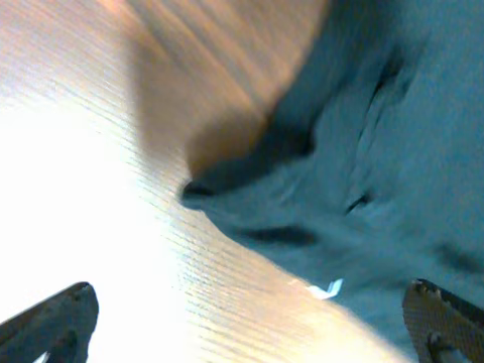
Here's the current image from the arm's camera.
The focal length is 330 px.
With respect to the gripper, is the dark fabric at column 400, row 185 located on the left or on the right?
right

Along the approach axis, how far is the dark fabric at column 400, row 185 ahead of the jaws (meters)? A rough figure will do.
0.15

